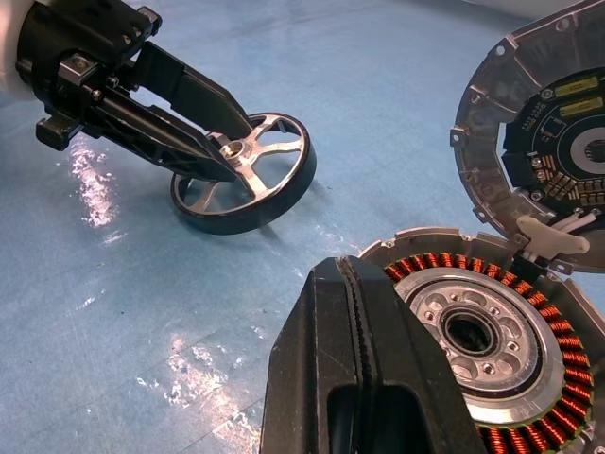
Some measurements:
Pixel (50, 329) — depth? Give it in centimetres. 16.6 centimetres
Can you tell how far pixel (538, 26) is from the camera? Give it in centimetres. 11.1 centimetres
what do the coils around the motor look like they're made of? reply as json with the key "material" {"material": "copper"}
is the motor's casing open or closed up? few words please open, with the insides showing
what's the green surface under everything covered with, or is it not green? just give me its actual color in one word blue
Straight-line distance, the spot @ (483, 340) to pixel (94, 154)? Give it in centimetres. 26.4 centimetres
Distance of the spot @ (483, 340) from camera < 30 centimetres? (yes/no) yes
